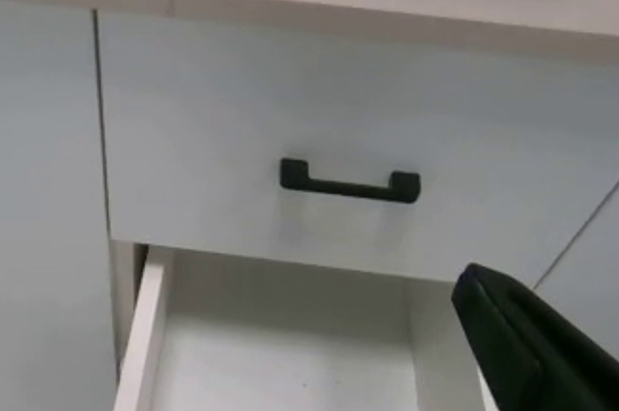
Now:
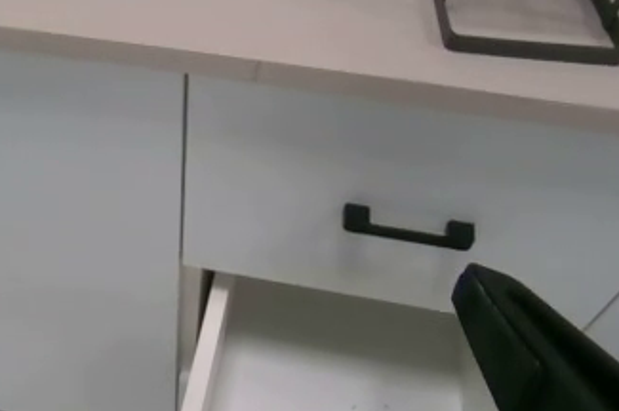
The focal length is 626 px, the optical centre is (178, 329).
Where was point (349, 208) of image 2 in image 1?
[285, 163]
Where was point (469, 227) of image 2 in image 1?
[414, 177]
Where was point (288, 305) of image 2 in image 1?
[231, 283]
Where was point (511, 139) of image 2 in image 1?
[454, 74]
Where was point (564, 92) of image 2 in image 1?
[508, 14]
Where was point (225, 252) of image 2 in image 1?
[157, 221]
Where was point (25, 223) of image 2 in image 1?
out of view
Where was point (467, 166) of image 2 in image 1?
[409, 108]
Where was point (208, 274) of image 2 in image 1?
[141, 249]
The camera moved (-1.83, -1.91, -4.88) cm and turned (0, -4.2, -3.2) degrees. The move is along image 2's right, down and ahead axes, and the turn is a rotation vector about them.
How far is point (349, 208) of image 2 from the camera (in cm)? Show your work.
In image 1: (285, 163)
Lens distortion: small
Corrected for the turn = (285, 163) rotated by (0, 4.2, 3.2) degrees = (342, 168)
Parallax in y = 168 - 208 = -40 px
Pixels from centre = 168 - 329 = -161 px
Depth = (focal length * move down - pixels from centre * move ahead) / parallax = (626 * (-1.91) - (-161) * (-4.88)) / (-40) = (-1195.66 - 785.68) / (-40) = -1981.34 / (-40) = 49.5 cm
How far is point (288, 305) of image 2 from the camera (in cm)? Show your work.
In image 1: (231, 283)
Lens distortion: small
Corrected for the turn = (231, 283) rotated by (0, 4.2, 3.2) degrees = (280, 287)
Parallax in y = 287 - 305 = -18 px
Pixels from centre = 287 - 329 = -42 px
Depth = (focal length * move down - pixels from centre * move ahead) / parallax = (626 * (-1.91) - (-42) * (-4.88)) / (-18) = (-1195.66 - 204.96) / (-18) = -1400.62 / (-18) = 77.8 cm
